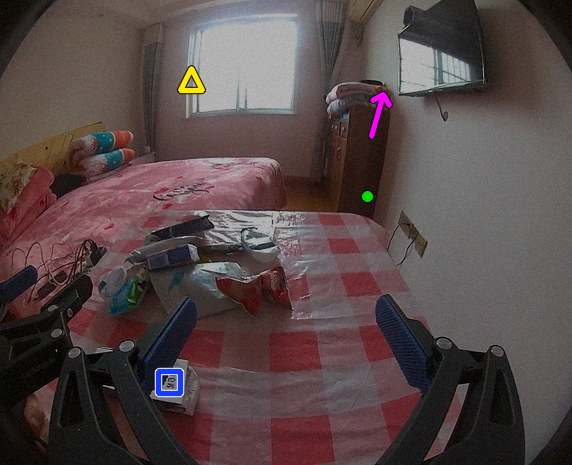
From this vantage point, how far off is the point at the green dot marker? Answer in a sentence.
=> The point at the green dot marker is at a depth of 1.62 m.
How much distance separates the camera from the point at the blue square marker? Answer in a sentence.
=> The distance from the camera to the point at the blue square marker is 0.16 m.
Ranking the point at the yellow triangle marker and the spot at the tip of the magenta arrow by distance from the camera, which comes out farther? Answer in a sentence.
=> In this photo, of the point at the yellow triangle marker and the spot at the tip of the magenta arrow, the more distant one is the point at the yellow triangle marker.
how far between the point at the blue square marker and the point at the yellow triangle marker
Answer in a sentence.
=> Measured point to point, the point at the blue square marker and the point at the yellow triangle marker are 3.14 m apart.
